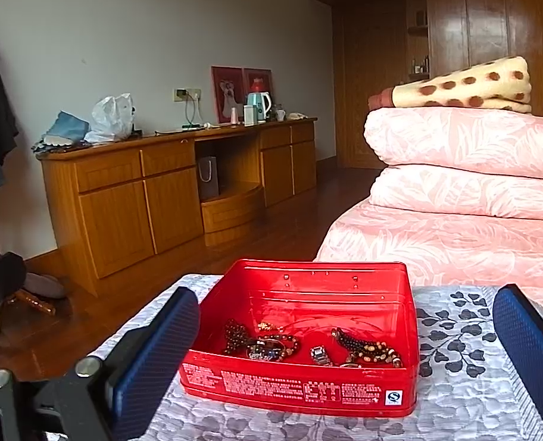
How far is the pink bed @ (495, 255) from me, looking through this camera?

About 2.5 feet.

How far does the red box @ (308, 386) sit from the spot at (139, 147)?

About 5.5 feet.

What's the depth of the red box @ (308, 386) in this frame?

About 1.0 feet.

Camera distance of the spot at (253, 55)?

About 10.0 feet.

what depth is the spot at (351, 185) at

About 11.2 feet.

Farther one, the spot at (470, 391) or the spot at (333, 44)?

The spot at (333, 44).

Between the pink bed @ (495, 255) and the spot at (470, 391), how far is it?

About 1.8 feet.

